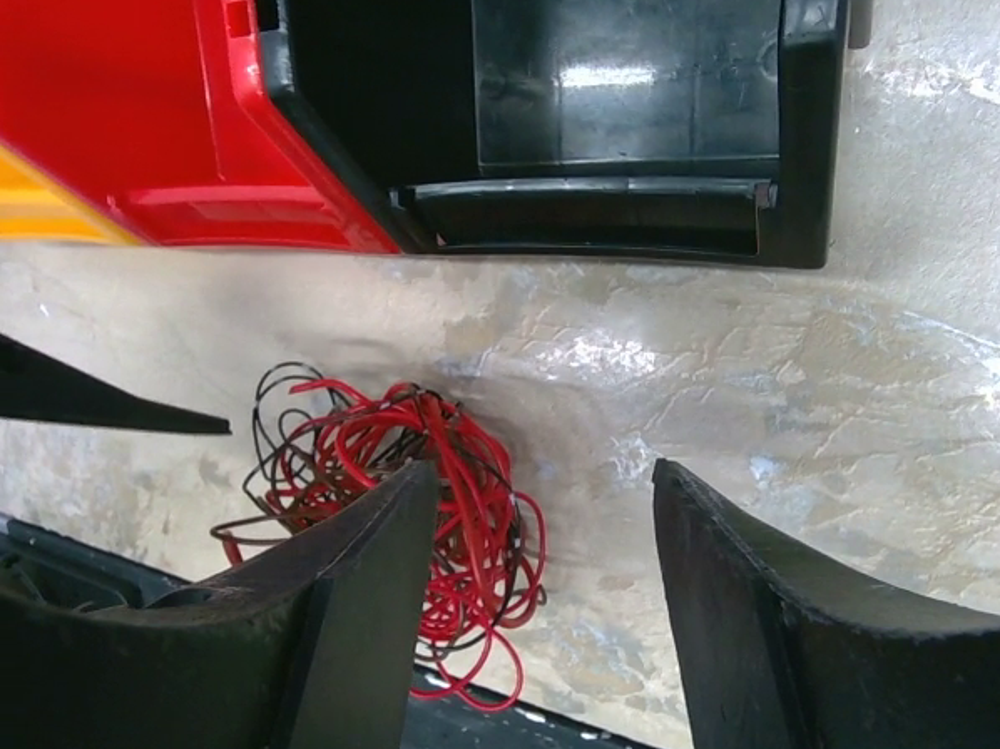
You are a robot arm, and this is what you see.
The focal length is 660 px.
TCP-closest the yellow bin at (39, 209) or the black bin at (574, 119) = the black bin
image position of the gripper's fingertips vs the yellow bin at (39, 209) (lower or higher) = lower
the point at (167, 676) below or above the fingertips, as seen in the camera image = below
